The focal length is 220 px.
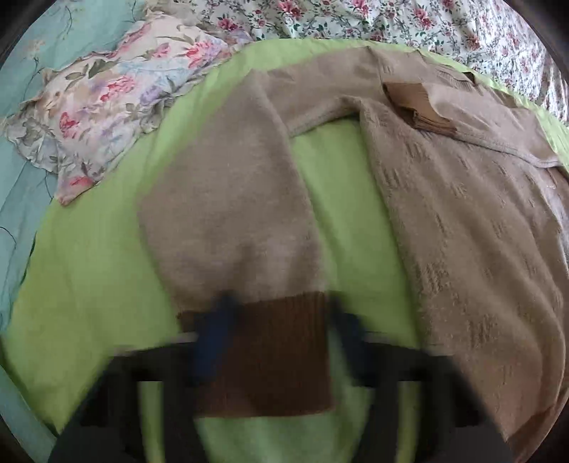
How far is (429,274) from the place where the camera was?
106mm

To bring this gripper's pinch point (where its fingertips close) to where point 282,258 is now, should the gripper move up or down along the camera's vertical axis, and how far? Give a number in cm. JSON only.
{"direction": "up", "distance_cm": 2.4}

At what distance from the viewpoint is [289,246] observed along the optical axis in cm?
12.2

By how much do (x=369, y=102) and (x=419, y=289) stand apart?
18.1cm

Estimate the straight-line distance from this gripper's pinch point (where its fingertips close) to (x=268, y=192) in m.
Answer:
0.066

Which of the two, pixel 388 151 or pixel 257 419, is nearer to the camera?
pixel 257 419

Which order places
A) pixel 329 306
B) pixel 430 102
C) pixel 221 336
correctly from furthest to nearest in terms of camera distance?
pixel 430 102
pixel 329 306
pixel 221 336

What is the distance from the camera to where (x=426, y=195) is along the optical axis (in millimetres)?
130

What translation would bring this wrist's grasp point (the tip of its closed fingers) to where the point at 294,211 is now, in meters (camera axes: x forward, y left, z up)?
(0.005, -0.009, 0.052)

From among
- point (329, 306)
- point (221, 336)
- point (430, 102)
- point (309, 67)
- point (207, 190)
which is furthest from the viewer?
point (309, 67)

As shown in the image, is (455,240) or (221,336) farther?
(455,240)

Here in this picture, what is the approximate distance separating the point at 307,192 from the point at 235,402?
0.450 ft

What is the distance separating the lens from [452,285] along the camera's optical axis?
0.100m

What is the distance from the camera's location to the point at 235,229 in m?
0.128

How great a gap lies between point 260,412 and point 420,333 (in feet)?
0.313

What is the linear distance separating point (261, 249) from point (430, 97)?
29.4cm

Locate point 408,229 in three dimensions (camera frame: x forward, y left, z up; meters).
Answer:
(0.122, -0.081, 0.006)

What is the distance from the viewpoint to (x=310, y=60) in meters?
0.249

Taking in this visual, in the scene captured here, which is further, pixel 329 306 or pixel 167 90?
pixel 167 90

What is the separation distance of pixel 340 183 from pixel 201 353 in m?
0.137

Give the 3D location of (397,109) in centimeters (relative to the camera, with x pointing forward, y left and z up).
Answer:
(17.3, -12.1, 13.4)

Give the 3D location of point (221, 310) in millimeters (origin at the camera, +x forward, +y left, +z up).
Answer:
(93, 27, -32)

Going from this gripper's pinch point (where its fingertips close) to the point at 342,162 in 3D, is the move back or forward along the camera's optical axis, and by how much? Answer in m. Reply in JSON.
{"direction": "forward", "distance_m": 0.030}

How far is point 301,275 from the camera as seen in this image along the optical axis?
0.376 feet

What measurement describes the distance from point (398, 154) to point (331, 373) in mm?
163

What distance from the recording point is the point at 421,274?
0.107 m

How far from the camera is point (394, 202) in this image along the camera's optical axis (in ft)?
0.435
